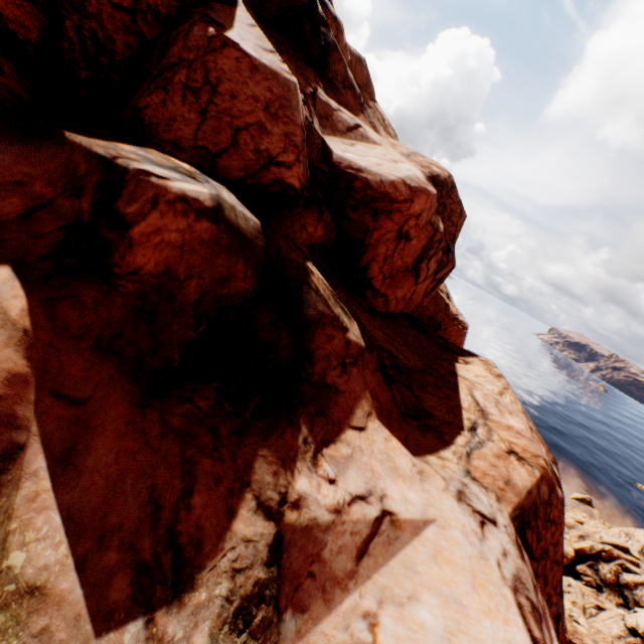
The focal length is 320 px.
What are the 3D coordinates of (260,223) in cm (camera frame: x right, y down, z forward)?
(-153, -243, 797)

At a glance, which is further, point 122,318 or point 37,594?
point 122,318

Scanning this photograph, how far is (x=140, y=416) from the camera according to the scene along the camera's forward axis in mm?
5879

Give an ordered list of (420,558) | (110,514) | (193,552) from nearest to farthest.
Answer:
1. (110,514)
2. (193,552)
3. (420,558)

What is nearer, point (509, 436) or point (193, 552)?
point (193, 552)

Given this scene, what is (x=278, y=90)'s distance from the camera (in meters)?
9.54

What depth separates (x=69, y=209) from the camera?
19.6ft

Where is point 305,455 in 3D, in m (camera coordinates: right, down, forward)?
(-0.39, 3.12, 7.53)

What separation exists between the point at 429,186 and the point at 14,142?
40.7 ft

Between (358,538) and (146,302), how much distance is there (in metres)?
6.79

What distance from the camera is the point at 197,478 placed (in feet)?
19.3

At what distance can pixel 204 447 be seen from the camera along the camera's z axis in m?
6.25

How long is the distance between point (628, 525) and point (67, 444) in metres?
64.7

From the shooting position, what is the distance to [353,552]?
689 cm

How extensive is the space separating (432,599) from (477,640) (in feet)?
3.20

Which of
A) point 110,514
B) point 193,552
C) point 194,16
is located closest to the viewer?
point 110,514

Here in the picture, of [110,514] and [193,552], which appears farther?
[193,552]

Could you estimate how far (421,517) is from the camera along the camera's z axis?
794 cm

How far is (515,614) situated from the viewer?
7055 millimetres

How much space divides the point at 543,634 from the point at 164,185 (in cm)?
1218

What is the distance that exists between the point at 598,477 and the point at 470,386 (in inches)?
2423

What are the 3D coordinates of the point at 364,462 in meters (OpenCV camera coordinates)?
(1.10, 3.60, 8.25)

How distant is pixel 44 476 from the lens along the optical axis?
4402 mm
